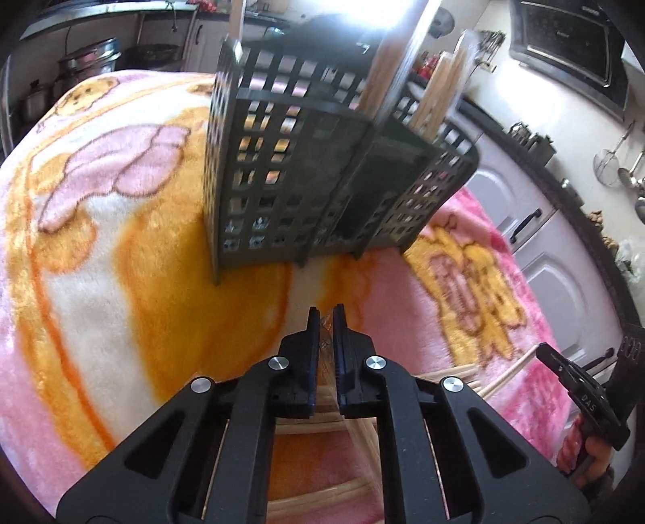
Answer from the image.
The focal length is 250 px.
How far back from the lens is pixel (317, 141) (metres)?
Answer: 0.093 m
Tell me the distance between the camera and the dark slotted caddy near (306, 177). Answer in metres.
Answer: 0.108 m
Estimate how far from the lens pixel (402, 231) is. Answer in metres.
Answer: 0.201 m
